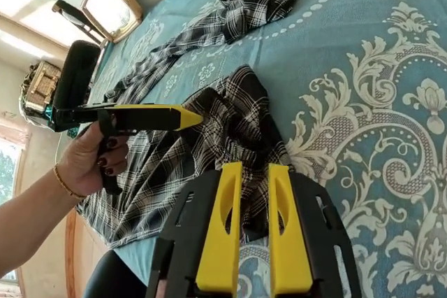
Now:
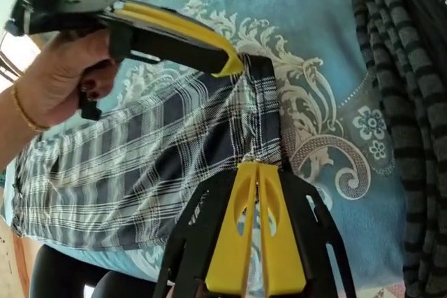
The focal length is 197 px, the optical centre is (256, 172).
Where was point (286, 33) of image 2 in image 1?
out of view
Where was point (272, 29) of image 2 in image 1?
out of view
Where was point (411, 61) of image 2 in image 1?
out of view
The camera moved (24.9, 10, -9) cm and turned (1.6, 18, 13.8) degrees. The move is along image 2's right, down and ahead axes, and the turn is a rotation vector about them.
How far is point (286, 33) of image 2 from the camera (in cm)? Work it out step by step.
In image 1: out of view, so can't triangulate
Estimated depth ≈ 26.8 cm
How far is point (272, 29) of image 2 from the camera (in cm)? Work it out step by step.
In image 1: out of view, so can't triangulate
Estimated depth ≈ 27.5 cm
